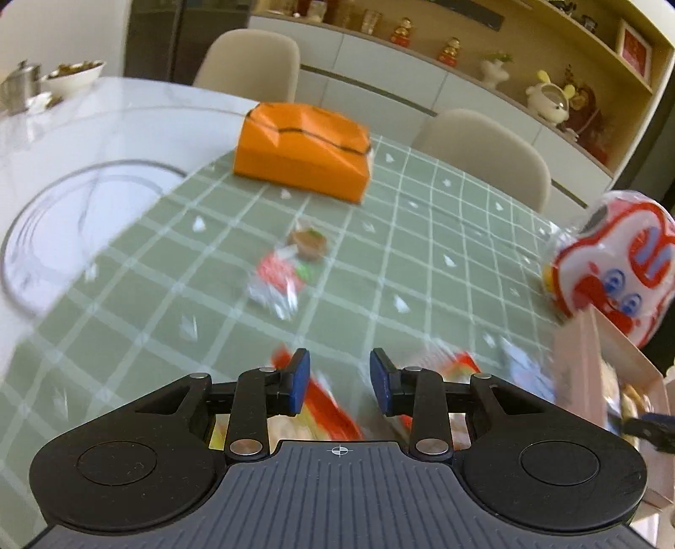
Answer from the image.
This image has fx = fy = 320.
camera-to-surface at column 473, row 60 distance (centimetres) ... 105
3D dist the surface at column 576, row 178 to the surface at column 311, row 218 (centimetres) ... 127
depth diff the surface at column 535, row 63 - the surface at column 383, row 268 (centimetres) ... 65
depth to the surface at column 311, row 218 (centimetres) ... 33
the surface at column 576, row 178 z distance from camera (centimetres) ... 99
range the surface at column 383, row 268 to the surface at column 330, row 392 (centimetres) ... 14
the surface at column 330, row 392 depth from viewpoint (centimetres) ... 20
